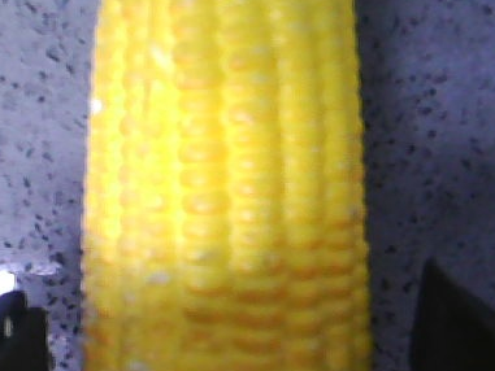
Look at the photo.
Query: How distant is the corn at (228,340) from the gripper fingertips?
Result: Approx. 2.1 cm.
